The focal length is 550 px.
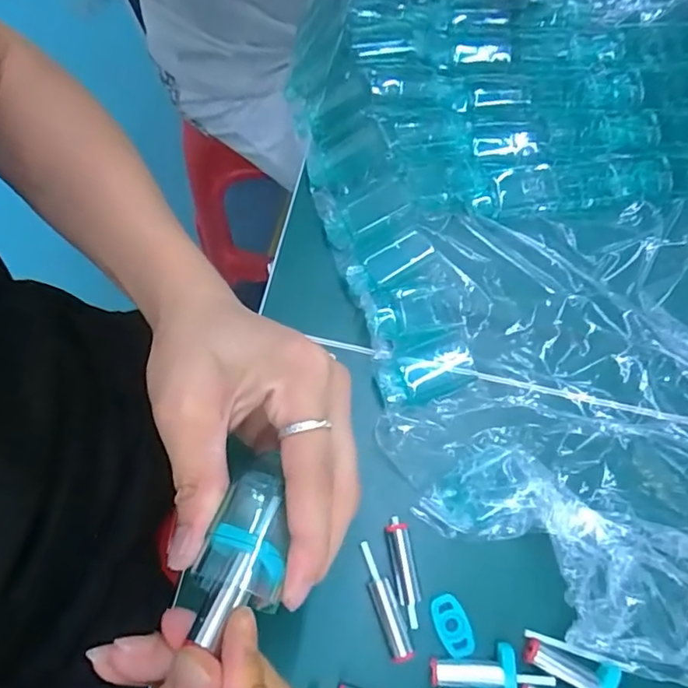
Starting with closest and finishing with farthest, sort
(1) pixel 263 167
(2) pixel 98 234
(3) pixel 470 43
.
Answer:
1. (2) pixel 98 234
2. (3) pixel 470 43
3. (1) pixel 263 167

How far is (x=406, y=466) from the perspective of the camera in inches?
13.05

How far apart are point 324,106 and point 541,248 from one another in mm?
186

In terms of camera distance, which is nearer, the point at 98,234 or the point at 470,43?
the point at 98,234

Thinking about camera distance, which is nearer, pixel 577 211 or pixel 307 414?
pixel 307 414

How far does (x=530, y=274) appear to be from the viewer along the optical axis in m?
0.369

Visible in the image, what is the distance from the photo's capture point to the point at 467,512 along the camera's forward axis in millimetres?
320

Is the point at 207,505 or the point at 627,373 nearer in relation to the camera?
the point at 207,505

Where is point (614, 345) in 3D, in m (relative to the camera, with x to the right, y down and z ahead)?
(0.167, 0.001, 0.345)

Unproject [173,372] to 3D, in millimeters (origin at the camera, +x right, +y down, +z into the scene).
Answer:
(-68, 12, 222)

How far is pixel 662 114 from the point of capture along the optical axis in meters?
0.418

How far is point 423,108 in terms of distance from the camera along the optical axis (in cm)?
39.7

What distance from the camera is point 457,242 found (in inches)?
14.90

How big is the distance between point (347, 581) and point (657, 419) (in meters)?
0.204

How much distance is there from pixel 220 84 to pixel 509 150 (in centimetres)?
35.2

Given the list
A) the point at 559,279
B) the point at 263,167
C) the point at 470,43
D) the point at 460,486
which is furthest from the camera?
the point at 263,167

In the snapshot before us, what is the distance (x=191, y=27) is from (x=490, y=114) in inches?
13.17

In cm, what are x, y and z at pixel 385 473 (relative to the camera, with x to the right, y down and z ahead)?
(2.6, 8.1, 34.7)

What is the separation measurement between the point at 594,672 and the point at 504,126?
35.1 centimetres

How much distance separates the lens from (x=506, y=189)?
0.390 m

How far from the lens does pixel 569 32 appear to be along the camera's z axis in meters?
0.438

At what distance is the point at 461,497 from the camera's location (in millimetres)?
321

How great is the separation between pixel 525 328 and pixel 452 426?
0.082 metres
